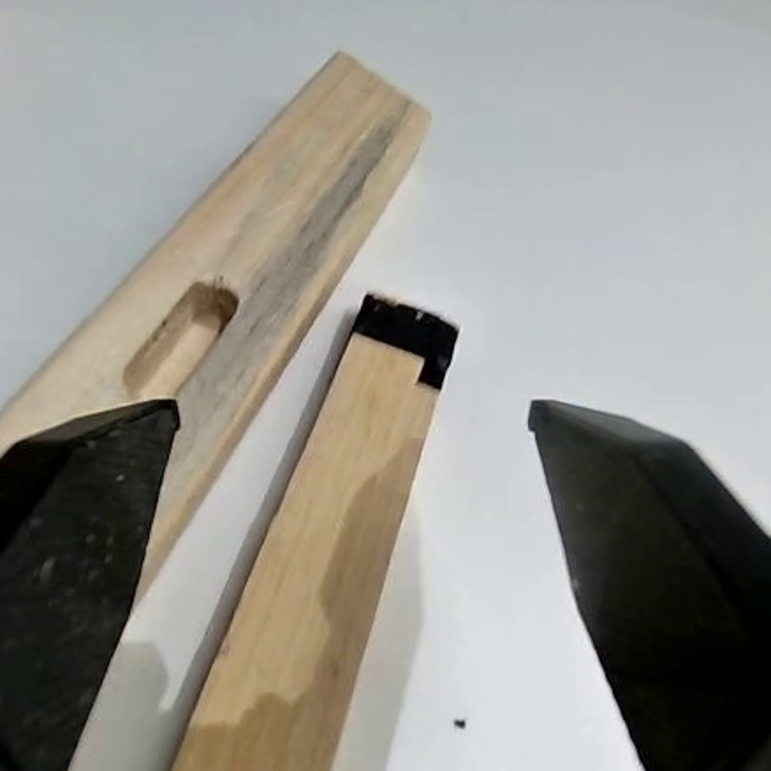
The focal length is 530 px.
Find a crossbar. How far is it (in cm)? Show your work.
Pixel: (342, 528)
Endpoints: (266, 532), (386, 574)
Size in the image = √((386 − 266)² + (574 − 532)²) = 127 px
Real size ≈ 2.6 cm
Distance from the camera = focal length × real size ÷ size in the image = 530 × 2.6 ÷ 127 = 10.9 cm
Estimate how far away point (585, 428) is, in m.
0.08
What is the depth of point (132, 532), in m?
0.08
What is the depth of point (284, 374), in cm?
14.0
